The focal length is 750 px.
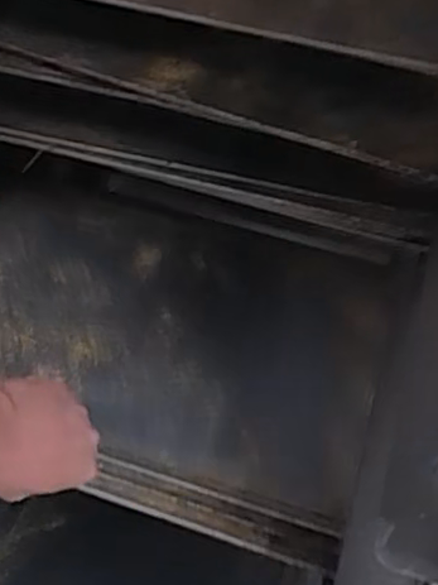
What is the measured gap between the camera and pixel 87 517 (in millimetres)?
1123

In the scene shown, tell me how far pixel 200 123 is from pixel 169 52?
68 mm

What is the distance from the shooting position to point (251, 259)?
2.776ft

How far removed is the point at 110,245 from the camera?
800mm

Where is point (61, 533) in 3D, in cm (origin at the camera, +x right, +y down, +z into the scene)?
(-24.0, 36.6, 109.4)

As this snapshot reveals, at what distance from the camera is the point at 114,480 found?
0.581 metres

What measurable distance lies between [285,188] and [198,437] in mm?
220

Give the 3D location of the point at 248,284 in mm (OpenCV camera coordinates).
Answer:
(28, -6, 816)

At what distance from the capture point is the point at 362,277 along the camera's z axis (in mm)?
923

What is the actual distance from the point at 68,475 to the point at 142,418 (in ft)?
0.354

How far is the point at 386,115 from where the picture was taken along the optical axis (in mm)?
635

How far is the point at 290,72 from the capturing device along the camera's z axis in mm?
658

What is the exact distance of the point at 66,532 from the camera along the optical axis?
1.098 meters

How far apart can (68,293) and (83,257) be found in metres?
0.071

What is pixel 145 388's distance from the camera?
659 millimetres

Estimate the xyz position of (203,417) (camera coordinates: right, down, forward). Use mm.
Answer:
(-15, 109, 646)

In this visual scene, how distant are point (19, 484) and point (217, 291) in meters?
0.328
